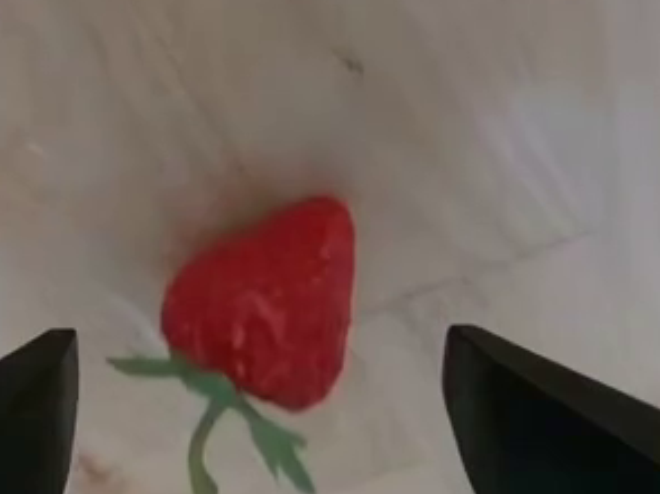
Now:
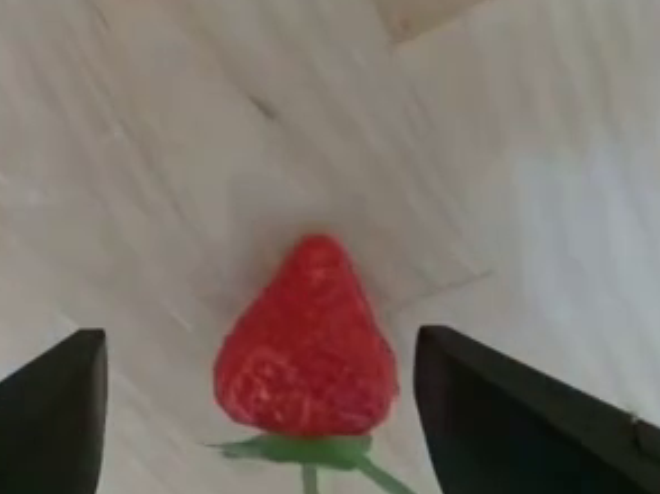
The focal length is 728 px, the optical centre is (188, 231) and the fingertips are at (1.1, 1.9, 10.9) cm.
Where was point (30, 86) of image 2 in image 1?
[77, 48]
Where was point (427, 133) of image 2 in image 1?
[531, 84]
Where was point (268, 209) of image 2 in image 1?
[347, 168]
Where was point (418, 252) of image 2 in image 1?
[506, 212]
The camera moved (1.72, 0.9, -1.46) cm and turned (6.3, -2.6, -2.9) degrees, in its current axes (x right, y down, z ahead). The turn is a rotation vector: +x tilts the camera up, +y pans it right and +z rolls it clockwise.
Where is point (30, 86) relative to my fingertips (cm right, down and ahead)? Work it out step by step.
In image 1: (77, 48)
Lens distortion: small
Corrected for the turn = (77, 48) rotated by (-6.3, 2.6, 2.9) degrees = (120, 128)
Disparity in x = 120 − 30 = 90 px
Pixels from centre = 120 − 188 = -68 px
Depth = (focal length × move right − pixels from centre × move ahead) ÷ disparity = (728 × 1.72 − (-68) × (-1.46)) ÷ 90 = (1252.16 − 99.28) ÷ 90 = 1152.88 ÷ 90 = 12.8 cm
Right of the camera = (x − centre x) × depth ÷ focal length = (30 − 188) × 12.8 ÷ 728 = -2.8 cm
Down from the camera = (y − centre y) × depth ÷ focal length = (86 − 231) × 12.8 ÷ 728 = -2.5 cm
Offset = (right, down, depth) − fingertips = (-2.8, -2.5, 12.8) − (1.1, 1.9, 10.9) = (-3.9, -4.4, 1.9) cm
Is that point where the fingertips would close? no
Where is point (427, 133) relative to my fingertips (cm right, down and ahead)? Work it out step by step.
In image 1: (531, 84)
Lens distortion: small
Corrected for the turn = (531, 84) rotated by (-6.3, 2.6, 2.9) degrees = (572, 182)
Disparity in x = 572 − 427 = 145 px
Pixels from centre = 572 − 188 = 384 px
Depth = (focal length × move right − pixels from centre × move ahead) ÷ disparity = (728 × 1.72 − 384 × (-1.46)) ÷ 145 = (1252.16 − (-560.64)) ÷ 145 = 1812.8 ÷ 145 = 12.5 cm
Right of the camera = (x − centre x) × depth ÷ focal length = (427 − 188) × 12.5 ÷ 728 = 4.1 cm
Down from the camera = (y − centre y) × depth ÷ focal length = (133 − 231) × 12.5 ÷ 728 = -1.7 cm
Offset = (right, down, depth) − fingertips = (4.1, -1.7, 12.5) − (1.1, 1.9, 10.9) = (3.0, -3.6, 1.6) cm
Is that point where the fingertips would close? no
